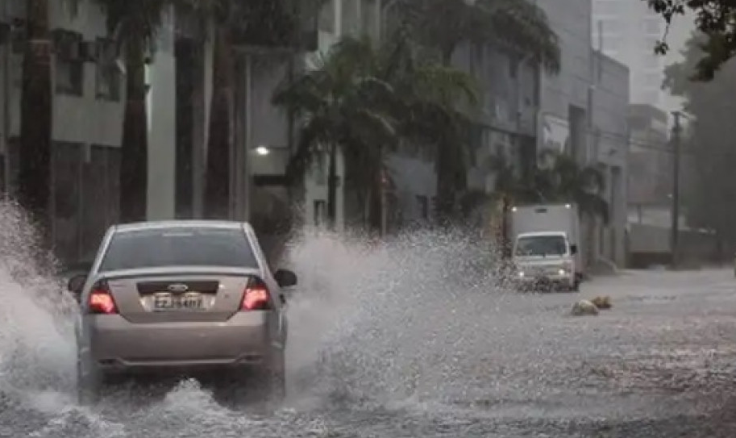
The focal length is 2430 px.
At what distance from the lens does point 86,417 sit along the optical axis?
18.2m

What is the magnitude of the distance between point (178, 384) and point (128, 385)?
0.54 m

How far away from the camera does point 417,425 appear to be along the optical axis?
707 inches

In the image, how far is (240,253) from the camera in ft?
65.5

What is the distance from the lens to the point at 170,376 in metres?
19.3

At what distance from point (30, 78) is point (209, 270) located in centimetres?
2400

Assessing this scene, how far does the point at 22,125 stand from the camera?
42493 millimetres

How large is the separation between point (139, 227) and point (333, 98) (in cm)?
4758

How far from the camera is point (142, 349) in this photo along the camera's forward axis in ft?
62.5

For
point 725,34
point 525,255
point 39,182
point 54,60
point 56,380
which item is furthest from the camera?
point 525,255

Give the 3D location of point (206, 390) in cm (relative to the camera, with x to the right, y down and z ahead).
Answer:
(-131, 140, 1969)

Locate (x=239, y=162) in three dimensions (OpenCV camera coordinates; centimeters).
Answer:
(-361, -158, 6803)

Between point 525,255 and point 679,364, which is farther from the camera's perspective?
point 525,255

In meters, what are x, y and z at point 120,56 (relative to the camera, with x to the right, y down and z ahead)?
(-5.02, -3.29, 49.16)

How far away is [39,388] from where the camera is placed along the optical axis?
21270 millimetres

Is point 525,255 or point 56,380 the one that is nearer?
point 56,380

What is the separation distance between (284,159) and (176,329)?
55.9 metres

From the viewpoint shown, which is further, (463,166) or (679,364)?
(463,166)

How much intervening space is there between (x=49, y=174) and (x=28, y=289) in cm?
900

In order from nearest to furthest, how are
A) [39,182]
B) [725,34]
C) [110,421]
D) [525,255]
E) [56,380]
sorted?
[110,421]
[56,380]
[725,34]
[39,182]
[525,255]

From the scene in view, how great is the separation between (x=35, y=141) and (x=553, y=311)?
41.2 ft

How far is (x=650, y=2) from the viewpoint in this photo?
2751cm

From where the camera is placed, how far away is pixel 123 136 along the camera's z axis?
48.6 m
